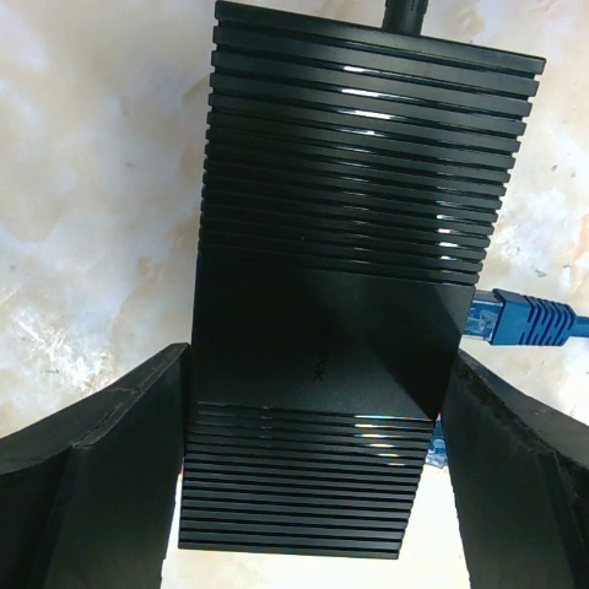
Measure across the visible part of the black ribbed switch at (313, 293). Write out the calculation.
Actual size ~ 6.3 cm
Endpoints: (197, 273), (465, 319)
Size in the image = sqrt((465 - 197)**2 + (319 - 273)**2) = 272 px
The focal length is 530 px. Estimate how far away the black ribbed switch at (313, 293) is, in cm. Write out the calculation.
Distance from the camera = focal length * actual size / size in the image = 530 * 6.3 / 272 = 12.3 cm
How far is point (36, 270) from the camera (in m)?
0.17
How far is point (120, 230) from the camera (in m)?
0.18
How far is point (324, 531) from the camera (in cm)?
14.9
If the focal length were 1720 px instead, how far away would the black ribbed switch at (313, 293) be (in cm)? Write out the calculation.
Distance from the camera = focal length * actual size / size in the image = 1720 * 6.3 / 272 = 39.8 cm
